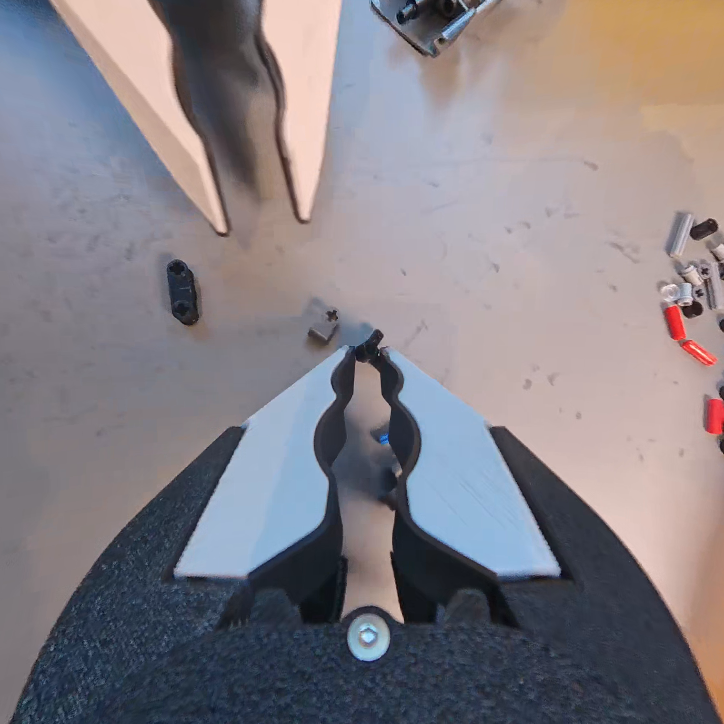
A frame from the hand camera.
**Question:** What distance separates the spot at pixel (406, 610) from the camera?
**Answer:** 14.3 centimeters

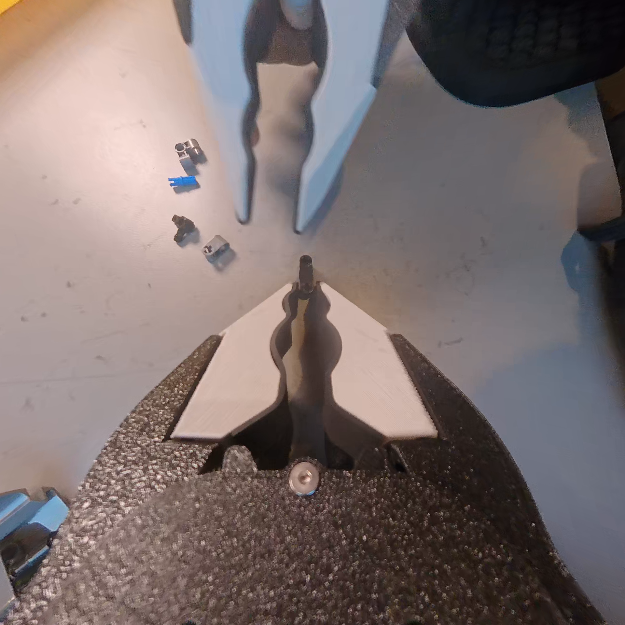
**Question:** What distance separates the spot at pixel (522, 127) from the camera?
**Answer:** 19.4 centimeters

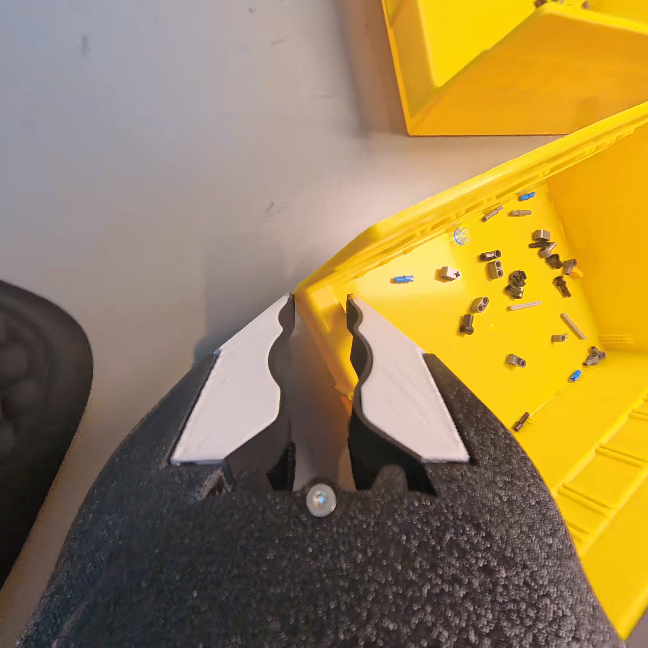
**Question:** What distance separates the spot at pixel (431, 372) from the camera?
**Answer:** 8.6 centimeters

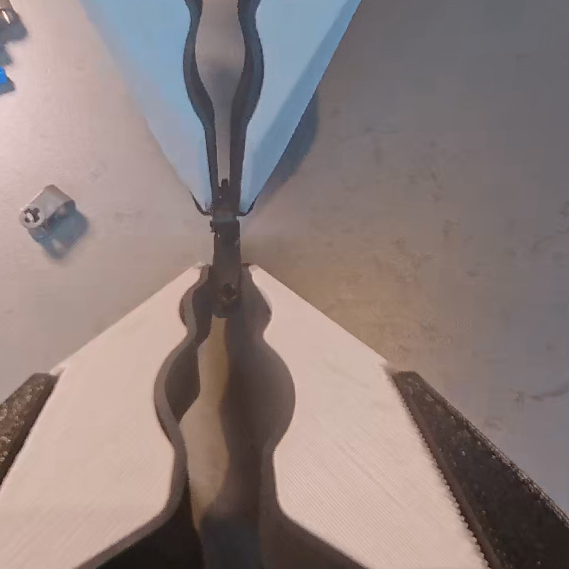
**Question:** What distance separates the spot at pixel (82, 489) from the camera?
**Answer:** 7.0 centimeters

